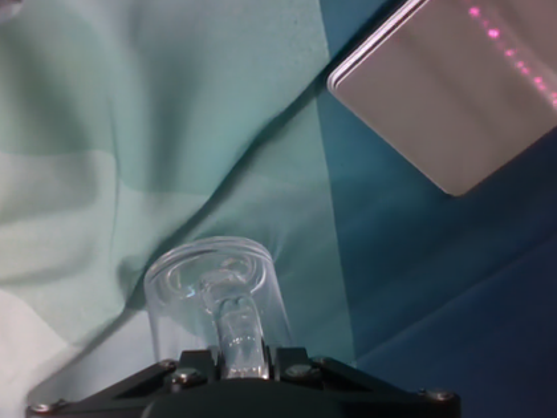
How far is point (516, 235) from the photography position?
0.368 meters

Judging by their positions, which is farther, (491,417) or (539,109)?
(491,417)

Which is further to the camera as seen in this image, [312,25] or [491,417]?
[491,417]

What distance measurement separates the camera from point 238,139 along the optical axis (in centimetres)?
28.1

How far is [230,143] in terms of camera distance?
28.2 cm

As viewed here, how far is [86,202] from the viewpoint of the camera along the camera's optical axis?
31.0 cm

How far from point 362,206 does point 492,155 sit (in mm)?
72

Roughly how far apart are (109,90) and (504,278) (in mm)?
270

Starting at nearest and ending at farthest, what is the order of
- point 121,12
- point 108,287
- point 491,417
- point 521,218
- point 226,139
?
point 121,12, point 226,139, point 108,287, point 521,218, point 491,417

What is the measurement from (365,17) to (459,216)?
0.471ft

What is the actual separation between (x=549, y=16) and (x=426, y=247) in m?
0.148

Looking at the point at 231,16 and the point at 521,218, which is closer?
the point at 231,16

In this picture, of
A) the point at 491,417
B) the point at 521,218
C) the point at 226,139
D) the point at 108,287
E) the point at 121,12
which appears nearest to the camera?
the point at 121,12

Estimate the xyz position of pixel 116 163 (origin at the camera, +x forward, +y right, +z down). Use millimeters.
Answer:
(298, -82, -23)

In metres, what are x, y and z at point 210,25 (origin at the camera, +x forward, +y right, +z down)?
(0.257, -0.030, -0.079)

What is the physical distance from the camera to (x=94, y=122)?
282 mm

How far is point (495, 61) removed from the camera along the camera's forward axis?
0.278m

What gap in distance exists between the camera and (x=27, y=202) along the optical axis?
0.305 meters

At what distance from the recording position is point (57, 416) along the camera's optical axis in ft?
0.389

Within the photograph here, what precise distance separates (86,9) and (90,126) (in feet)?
0.189

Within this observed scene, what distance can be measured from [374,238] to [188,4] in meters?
0.174

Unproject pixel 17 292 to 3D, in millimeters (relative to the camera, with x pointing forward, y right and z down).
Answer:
(339, -149, 48)

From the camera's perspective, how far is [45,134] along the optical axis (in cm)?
28.2
